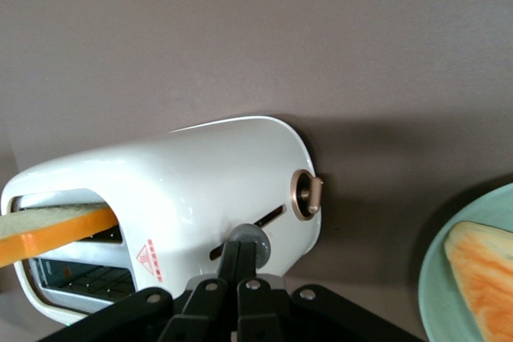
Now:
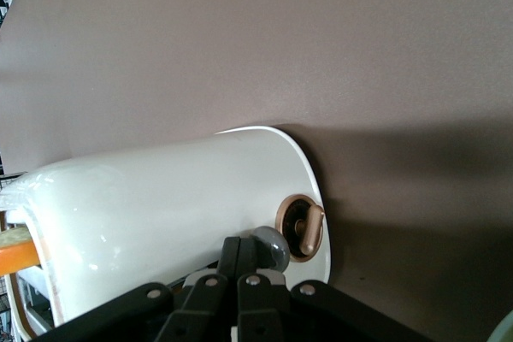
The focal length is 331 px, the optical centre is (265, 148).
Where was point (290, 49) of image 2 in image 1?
[278, 52]
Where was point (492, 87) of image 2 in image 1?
[429, 88]
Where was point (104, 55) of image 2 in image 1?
[67, 45]
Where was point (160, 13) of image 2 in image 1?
[141, 10]
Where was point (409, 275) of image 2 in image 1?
[373, 221]
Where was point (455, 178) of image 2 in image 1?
[405, 149]
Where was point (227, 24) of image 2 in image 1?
[217, 27]
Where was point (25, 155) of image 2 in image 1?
out of view
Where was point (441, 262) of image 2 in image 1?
[395, 208]
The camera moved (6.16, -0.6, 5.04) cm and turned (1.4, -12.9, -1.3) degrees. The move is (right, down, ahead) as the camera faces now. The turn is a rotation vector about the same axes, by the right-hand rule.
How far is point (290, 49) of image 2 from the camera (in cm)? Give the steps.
Match in image 1: (278, 52)
Lens distortion: small
Corrected for the turn = (278, 52) rotated by (-1.4, 12.9, 1.3) degrees = (356, 59)
Disparity in x = 356 - 290 = 66 px
Pixels from centre = 356 - 265 = 91 px
Depth = (focal length * move right - pixels from centre * move ahead) / disparity = (331 * 6.16 - 91 * 5.04) / 66 = (2038.96 - 458.64) / 66 = 1580.32 / 66 = 23.9 cm
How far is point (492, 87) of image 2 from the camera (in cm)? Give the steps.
Match in image 1: (429, 88)
Lens distortion: small
Corrected for the turn = (429, 88) rotated by (-1.4, 12.9, 1.3) degrees = (536, 93)
Disparity in x = 536 - 492 = 44 px
Pixels from centre = 536 - 265 = 271 px
Depth = (focal length * move right - pixels from centre * move ahead) / disparity = (331 * 6.16 - 271 * 5.04) / 44 = (2038.96 - 1365.84) / 44 = 673.12 / 44 = 15.3 cm
